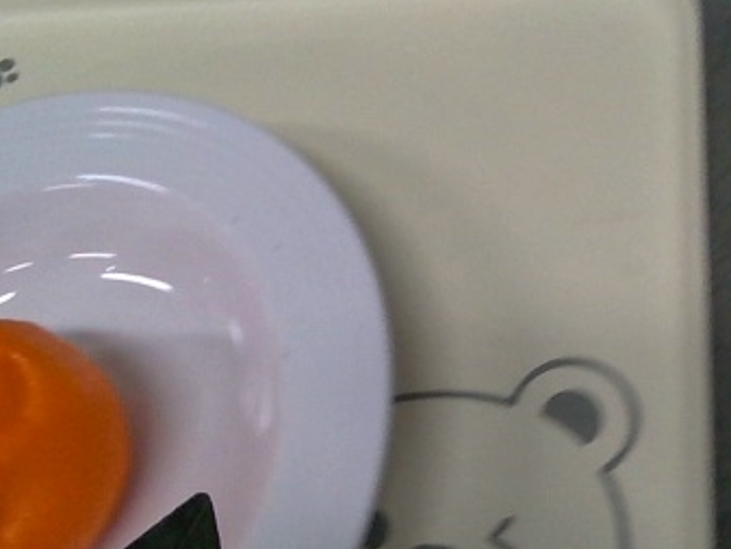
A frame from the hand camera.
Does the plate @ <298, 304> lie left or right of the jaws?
left
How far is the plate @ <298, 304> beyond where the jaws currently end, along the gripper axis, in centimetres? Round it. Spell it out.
thirteen centimetres
